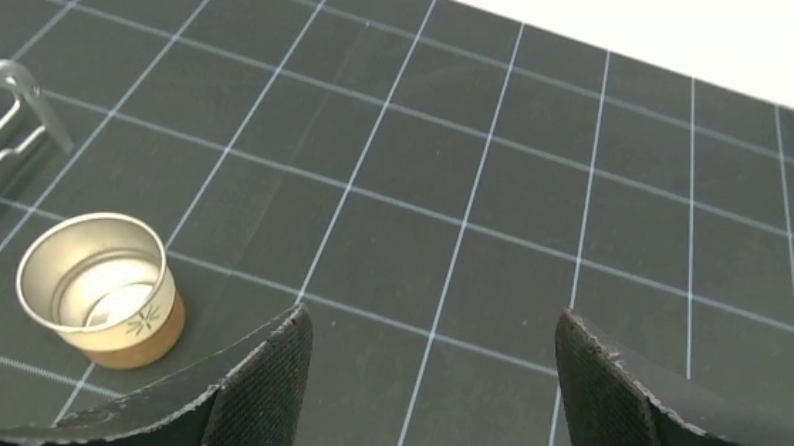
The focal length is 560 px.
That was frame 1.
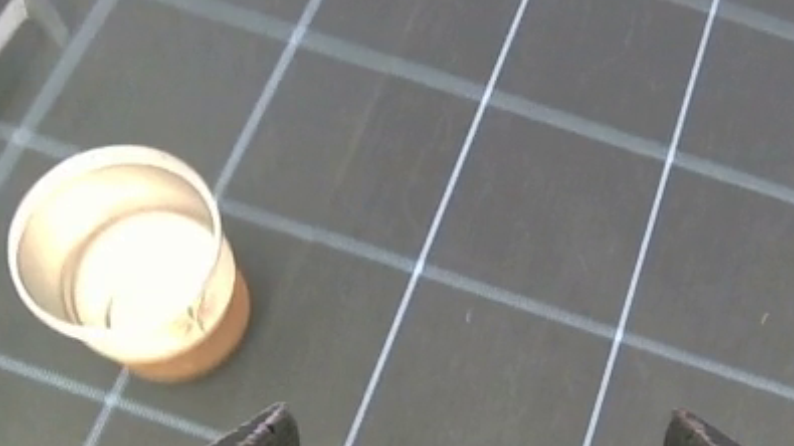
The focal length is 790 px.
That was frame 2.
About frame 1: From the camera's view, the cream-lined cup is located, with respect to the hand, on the left.
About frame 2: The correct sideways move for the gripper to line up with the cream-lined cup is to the left.
